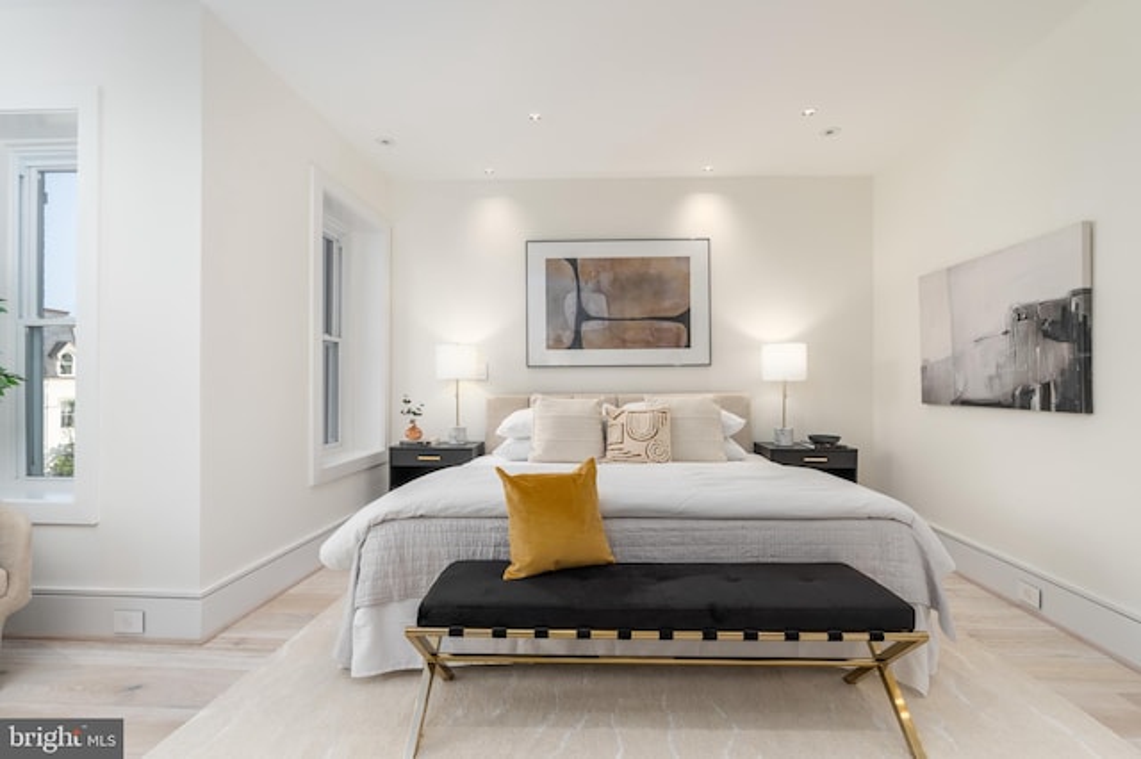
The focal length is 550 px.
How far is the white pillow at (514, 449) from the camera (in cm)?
372.5
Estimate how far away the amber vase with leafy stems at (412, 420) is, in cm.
436.3
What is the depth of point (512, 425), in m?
3.834
